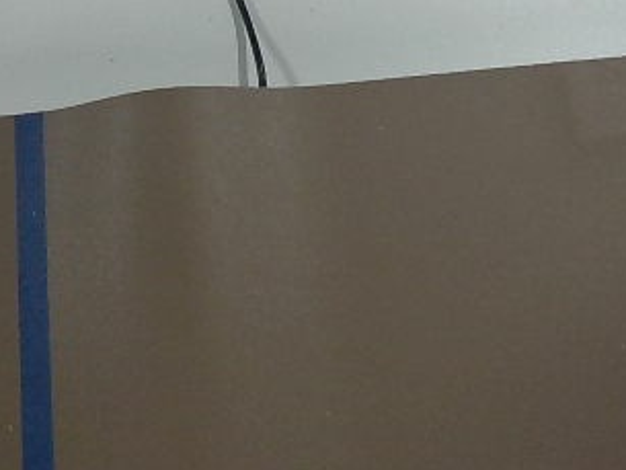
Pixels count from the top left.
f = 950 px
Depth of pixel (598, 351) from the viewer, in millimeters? 336mm
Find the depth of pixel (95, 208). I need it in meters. 0.347m
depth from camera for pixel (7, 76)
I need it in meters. 0.473m
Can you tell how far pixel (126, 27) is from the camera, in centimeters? 48.0cm
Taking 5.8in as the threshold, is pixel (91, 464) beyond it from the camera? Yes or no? yes
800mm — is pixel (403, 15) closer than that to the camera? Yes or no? yes
